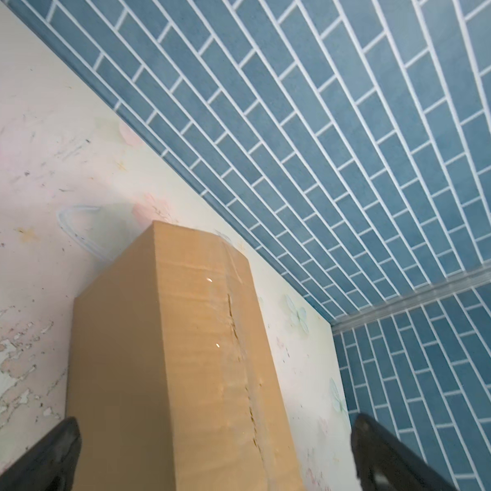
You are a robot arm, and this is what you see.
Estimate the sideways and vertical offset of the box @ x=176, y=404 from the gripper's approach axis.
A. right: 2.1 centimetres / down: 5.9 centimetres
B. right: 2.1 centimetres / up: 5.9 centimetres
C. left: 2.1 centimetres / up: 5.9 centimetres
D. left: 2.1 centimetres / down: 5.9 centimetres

D

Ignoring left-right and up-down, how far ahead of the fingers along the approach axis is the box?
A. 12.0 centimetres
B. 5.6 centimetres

B

